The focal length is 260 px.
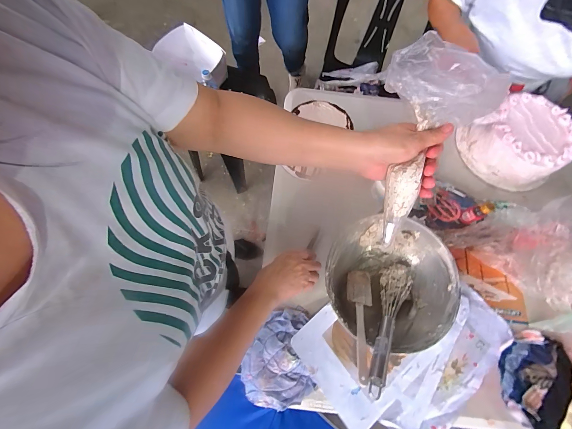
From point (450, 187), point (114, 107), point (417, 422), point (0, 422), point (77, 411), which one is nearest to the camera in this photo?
point (0, 422)

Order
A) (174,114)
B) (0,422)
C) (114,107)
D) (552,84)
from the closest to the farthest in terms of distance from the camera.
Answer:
(0,422)
(114,107)
(174,114)
(552,84)

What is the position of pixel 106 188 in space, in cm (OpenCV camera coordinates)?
(-13.5, -1.9, 19.8)

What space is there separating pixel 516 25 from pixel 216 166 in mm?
1216

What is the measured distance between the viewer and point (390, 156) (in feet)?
1.085

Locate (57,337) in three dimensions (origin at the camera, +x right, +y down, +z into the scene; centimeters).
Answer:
(-14.3, 7.7, 16.5)

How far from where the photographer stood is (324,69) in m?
1.144

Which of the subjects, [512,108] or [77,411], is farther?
[512,108]

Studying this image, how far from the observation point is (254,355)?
49.7 centimetres

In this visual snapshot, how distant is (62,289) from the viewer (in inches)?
6.72

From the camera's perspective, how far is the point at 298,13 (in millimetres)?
985

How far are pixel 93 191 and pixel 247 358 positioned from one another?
0.424 m

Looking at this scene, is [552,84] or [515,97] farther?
[552,84]

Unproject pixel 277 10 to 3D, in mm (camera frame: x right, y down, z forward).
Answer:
(-32, -731, 947)

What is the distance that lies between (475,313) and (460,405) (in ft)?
0.570

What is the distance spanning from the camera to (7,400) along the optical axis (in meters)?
0.146

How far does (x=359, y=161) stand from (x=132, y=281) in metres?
0.285

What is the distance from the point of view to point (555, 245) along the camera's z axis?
1.767 feet

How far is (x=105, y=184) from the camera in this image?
19.8 cm

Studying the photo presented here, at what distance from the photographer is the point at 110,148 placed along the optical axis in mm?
200

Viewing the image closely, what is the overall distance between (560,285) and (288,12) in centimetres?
110.5

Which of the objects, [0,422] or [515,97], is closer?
[0,422]

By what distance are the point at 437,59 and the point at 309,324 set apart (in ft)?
1.509
